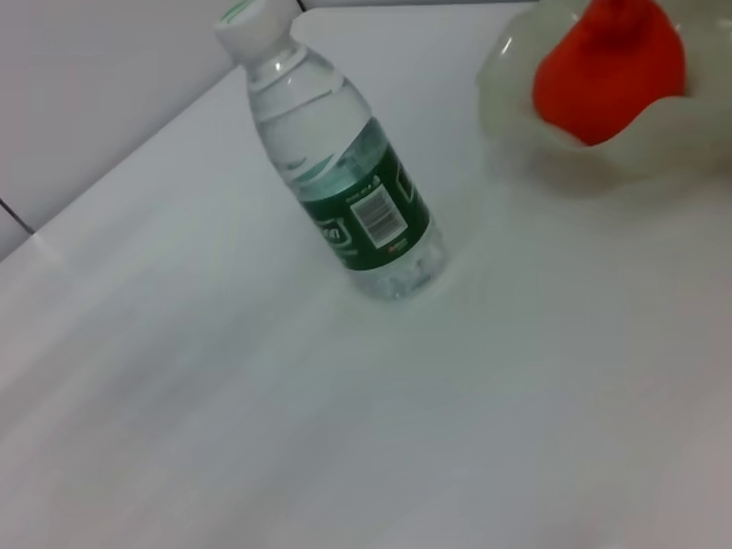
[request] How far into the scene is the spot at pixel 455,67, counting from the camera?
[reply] From where the picture was taken, the spot at pixel 455,67 is about 659 millimeters away.
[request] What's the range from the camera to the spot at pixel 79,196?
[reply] The depth at the spot at pixel 79,196 is 887 millimeters.
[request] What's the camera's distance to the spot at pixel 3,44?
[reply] The depth of the spot at pixel 3,44 is 807 millimeters.
